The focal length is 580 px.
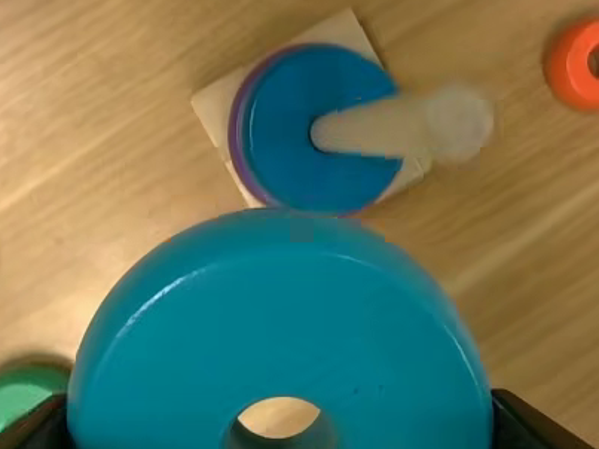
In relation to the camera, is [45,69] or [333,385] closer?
[333,385]

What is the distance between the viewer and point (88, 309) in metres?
0.285

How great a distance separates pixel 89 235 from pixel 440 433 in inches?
9.27

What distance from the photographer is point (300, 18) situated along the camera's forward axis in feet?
0.908

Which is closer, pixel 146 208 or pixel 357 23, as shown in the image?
pixel 357 23

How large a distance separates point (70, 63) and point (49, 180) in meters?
0.057

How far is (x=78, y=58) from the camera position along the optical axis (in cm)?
26.7

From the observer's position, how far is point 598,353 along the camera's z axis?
321mm

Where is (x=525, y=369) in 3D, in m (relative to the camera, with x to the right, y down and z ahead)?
(0.121, 0.078, 0.317)

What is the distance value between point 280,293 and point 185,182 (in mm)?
216

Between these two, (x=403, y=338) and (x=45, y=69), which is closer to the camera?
(x=403, y=338)

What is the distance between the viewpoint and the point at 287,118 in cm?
23.2

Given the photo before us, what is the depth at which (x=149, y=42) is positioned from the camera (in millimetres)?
270

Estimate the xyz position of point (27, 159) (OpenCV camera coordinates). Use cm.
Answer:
(-13.0, -3.1, 27.1)

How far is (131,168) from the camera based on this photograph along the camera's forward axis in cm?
27.7

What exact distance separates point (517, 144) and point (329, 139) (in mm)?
141

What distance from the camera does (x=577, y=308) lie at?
0.316 m
